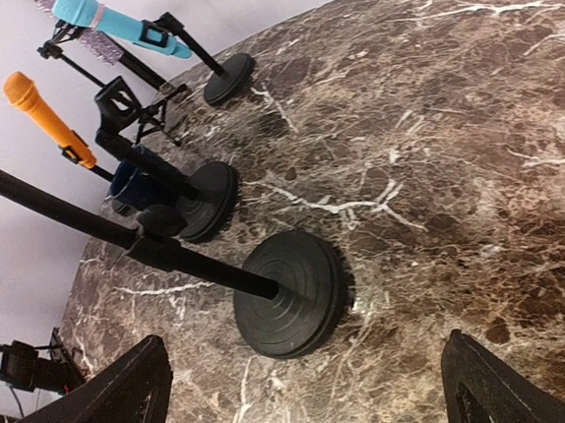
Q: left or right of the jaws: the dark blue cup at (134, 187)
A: Left
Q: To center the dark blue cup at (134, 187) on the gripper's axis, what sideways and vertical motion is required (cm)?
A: Left by 23.3 centimeters, then down by 9.2 centimeters
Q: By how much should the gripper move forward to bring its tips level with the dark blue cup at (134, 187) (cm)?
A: 31.3 centimeters
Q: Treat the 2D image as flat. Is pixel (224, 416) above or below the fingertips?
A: Below
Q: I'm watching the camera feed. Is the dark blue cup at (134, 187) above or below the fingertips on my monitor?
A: Above
